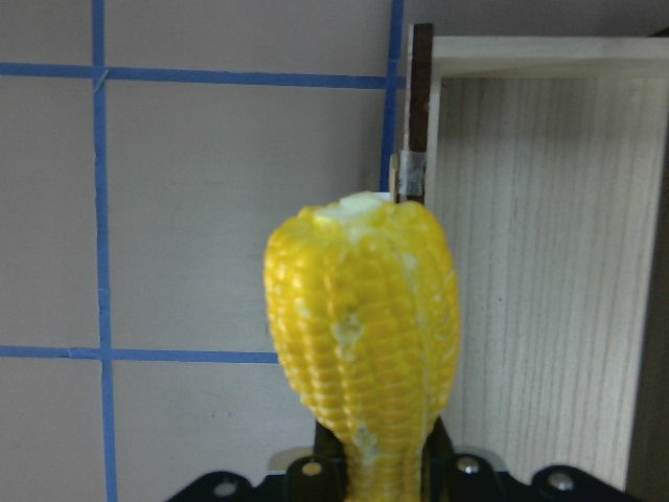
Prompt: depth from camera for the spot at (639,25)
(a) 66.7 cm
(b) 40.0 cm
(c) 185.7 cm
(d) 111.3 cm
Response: (b)

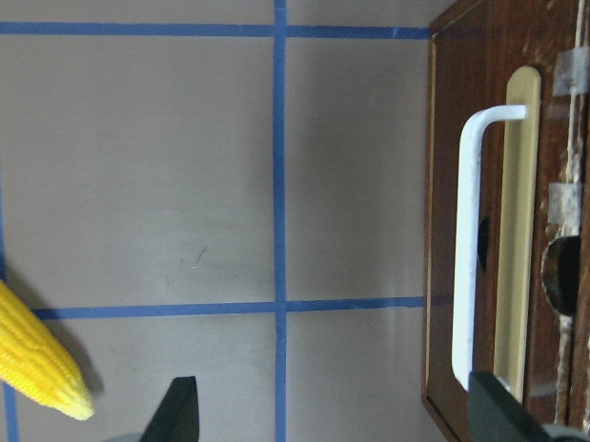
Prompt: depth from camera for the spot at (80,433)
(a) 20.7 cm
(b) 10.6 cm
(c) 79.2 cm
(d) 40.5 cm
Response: (d)

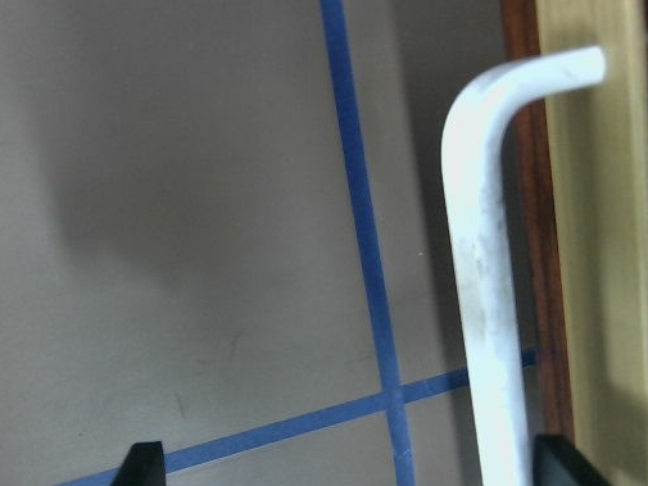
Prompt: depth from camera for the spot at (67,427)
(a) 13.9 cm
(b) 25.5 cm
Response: (b)

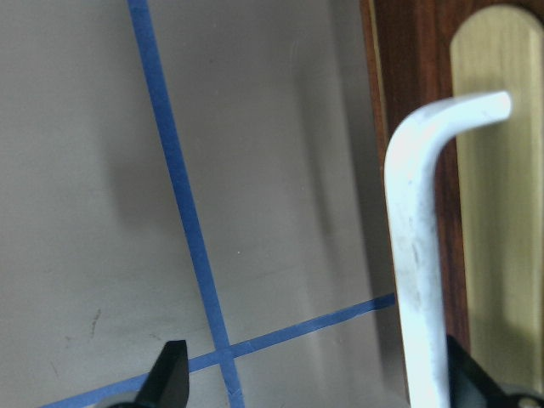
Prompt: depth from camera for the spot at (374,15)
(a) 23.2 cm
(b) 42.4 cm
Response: (a)

